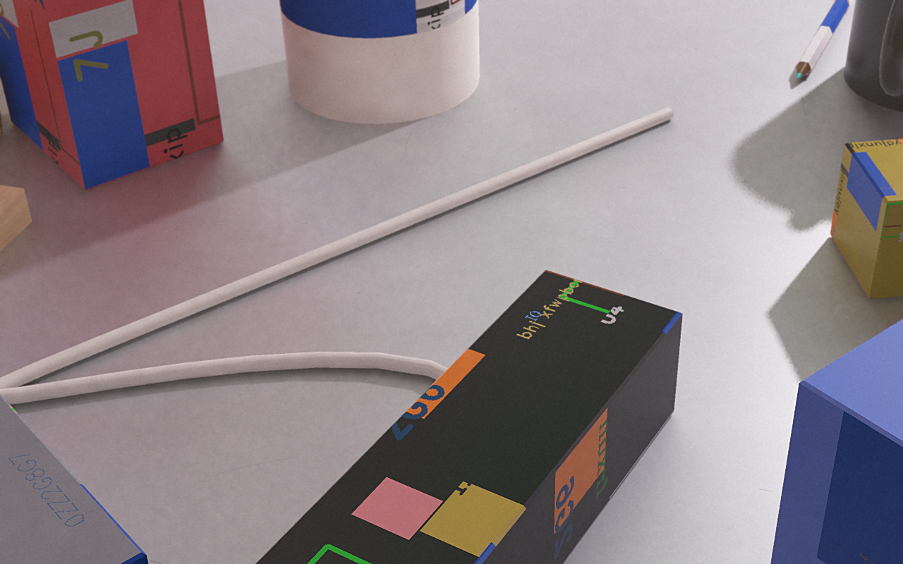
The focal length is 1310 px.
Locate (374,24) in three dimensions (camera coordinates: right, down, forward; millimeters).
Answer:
(-32, -107, 542)

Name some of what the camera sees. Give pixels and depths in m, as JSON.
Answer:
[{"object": "pencil", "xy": [821, 37], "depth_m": 0.611}]

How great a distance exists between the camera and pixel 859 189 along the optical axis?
0.45m

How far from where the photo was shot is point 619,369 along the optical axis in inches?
14.26

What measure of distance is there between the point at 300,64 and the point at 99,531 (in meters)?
0.30

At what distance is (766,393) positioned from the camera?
41.2cm

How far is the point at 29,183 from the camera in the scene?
0.54 m

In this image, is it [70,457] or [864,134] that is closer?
[70,457]

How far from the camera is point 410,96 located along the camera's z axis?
564mm

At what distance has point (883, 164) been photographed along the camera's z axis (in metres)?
0.45

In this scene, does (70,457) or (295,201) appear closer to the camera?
(70,457)

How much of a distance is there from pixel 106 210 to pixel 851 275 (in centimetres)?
28.3

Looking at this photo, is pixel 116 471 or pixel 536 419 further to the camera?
pixel 116 471

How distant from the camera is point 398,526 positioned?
0.32 meters

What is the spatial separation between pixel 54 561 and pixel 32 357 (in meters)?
0.15

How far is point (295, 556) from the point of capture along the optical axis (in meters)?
0.31

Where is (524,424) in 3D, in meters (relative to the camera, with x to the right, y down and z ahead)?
(0.019, 0.038, 0.344)

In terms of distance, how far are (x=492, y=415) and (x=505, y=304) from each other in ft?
0.37
